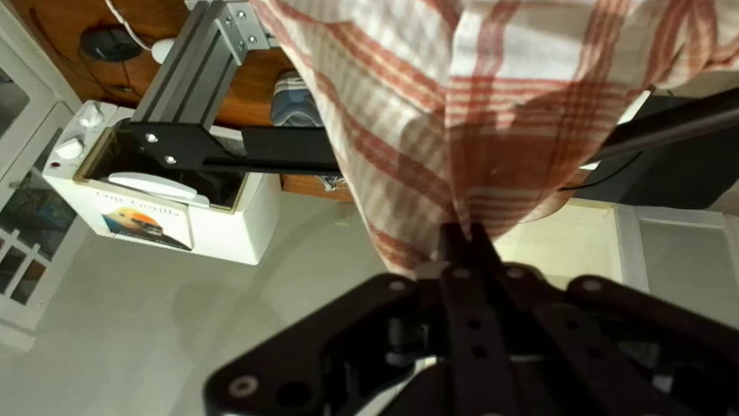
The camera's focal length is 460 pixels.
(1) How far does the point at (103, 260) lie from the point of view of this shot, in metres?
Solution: 2.098 metres
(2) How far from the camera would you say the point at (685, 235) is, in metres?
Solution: 2.140 metres
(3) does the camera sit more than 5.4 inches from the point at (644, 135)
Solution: yes
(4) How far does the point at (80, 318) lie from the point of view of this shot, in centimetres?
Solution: 196.4 centimetres
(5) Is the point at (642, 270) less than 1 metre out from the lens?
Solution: no
